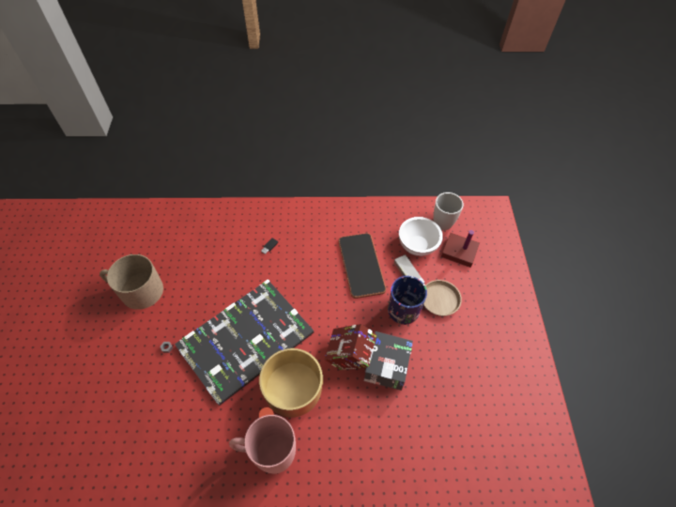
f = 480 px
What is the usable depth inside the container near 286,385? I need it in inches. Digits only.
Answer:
2
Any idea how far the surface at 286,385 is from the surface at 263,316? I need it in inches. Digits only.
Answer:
6
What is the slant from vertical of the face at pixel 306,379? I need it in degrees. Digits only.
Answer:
90
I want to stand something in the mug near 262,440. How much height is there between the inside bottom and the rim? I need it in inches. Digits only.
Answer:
4
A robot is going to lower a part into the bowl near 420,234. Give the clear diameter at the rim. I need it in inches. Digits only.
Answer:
3
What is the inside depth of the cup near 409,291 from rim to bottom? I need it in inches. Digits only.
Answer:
3
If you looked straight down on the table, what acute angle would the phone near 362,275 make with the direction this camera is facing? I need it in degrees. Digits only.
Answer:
12
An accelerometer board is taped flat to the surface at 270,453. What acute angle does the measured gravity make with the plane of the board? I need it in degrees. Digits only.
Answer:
90
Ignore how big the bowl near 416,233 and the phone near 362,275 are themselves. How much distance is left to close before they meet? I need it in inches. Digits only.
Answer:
2
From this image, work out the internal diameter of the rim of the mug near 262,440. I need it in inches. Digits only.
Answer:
3
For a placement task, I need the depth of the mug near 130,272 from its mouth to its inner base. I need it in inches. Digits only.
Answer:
3
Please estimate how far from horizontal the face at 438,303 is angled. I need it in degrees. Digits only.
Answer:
0
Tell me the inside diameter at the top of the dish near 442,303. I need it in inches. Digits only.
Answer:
3
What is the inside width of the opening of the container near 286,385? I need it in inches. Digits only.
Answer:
4
